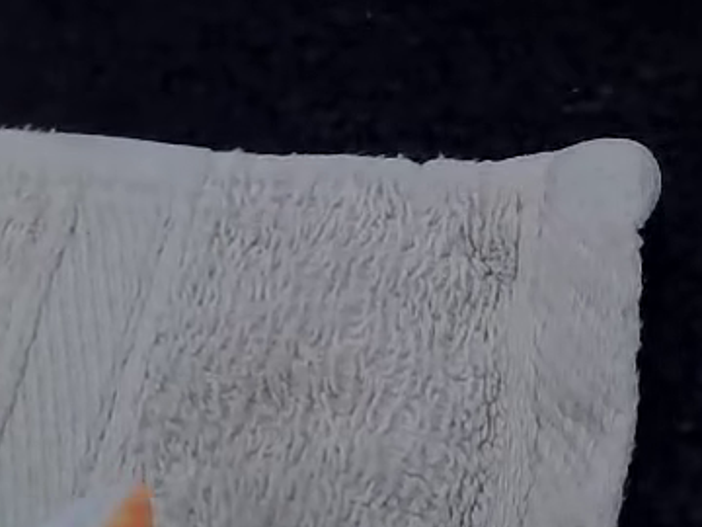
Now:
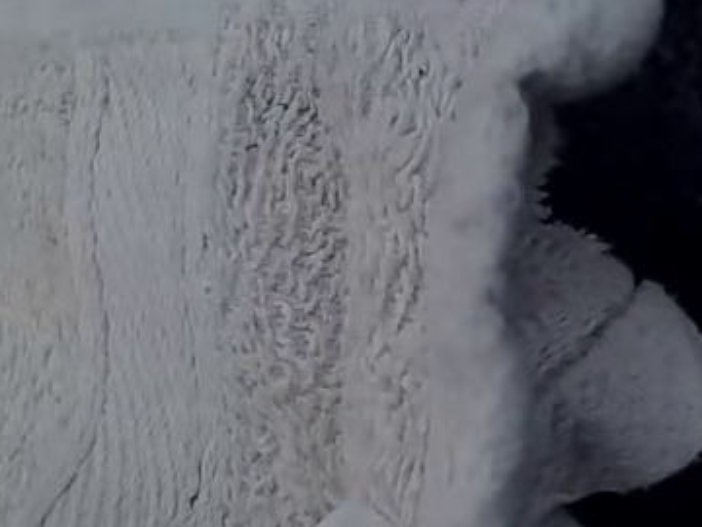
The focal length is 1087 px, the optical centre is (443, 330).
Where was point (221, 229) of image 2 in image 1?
moved
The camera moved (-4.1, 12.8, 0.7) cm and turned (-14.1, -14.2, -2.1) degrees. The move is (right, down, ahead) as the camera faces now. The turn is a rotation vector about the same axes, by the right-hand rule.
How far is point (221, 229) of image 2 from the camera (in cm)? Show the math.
Match in image 1: it moved, so can't triangulate
Depth ≈ 14.1 cm
